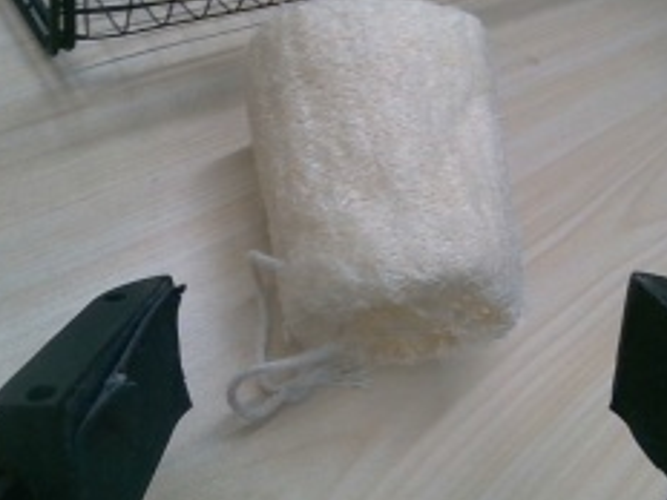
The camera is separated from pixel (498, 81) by 25.1 cm.
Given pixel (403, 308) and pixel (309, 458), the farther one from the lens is pixel (309, 458).
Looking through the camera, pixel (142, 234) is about 16.5 cm away.
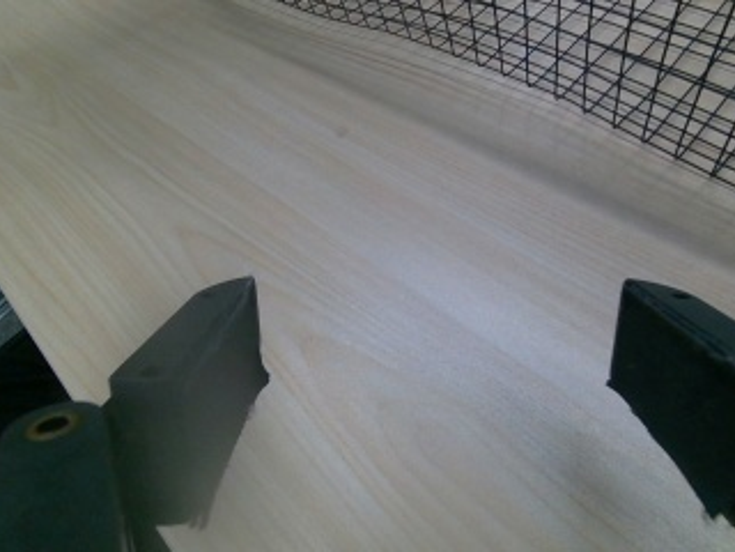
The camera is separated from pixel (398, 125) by 21.3 cm.
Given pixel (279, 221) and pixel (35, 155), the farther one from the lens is pixel (35, 155).
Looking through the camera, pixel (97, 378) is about 18.8 cm away.
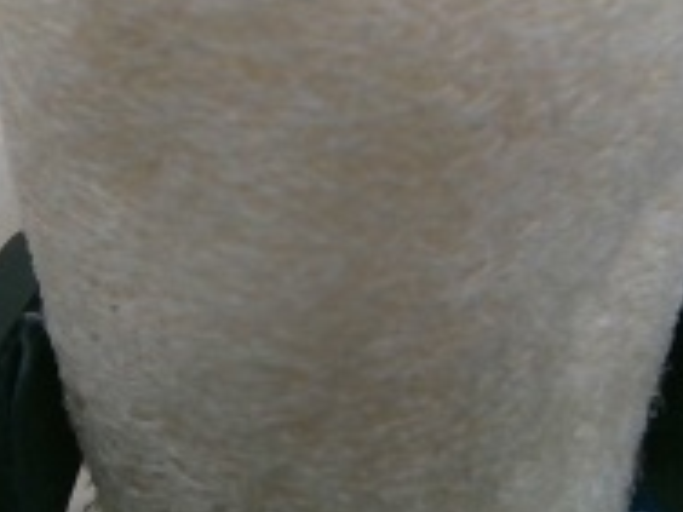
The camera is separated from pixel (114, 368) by 6.0 cm.
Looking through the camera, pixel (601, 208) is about 5.2 cm away.
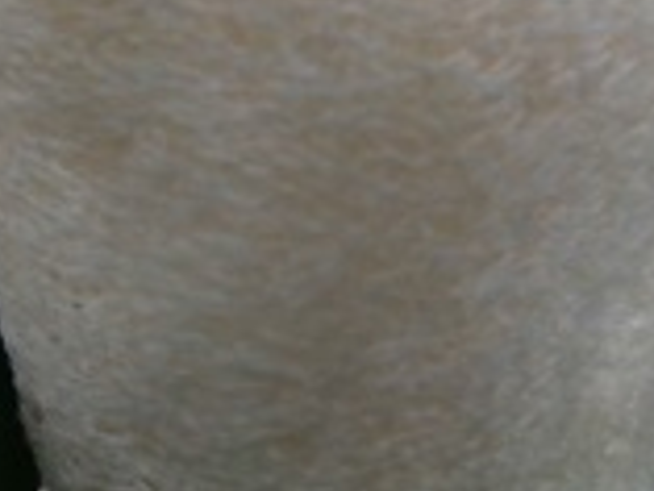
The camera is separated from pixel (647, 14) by 4.8 cm.
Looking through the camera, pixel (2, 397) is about 7.6 cm away.
